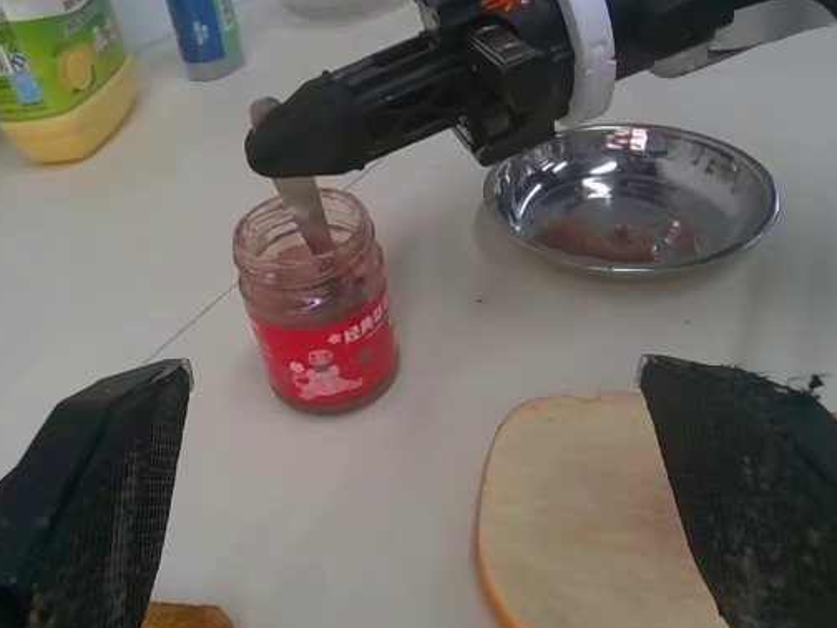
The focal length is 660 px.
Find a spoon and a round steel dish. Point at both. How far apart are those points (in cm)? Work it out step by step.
Spoon: pixel (303, 218), depth ≈ 24.2 cm
Round steel dish: pixel (636, 200), depth ≈ 35.3 cm
Difference in the image plane ≈ 17.3 cm
Depth difference = 35.3 − 24.2 = 11.1 cm
Distance = √(difference in the image plane² + depth difference²) = √(17.3² + 11.1²) = 20.6 cm
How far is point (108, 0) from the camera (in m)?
0.517
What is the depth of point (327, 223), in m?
0.244
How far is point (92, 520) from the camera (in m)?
0.066
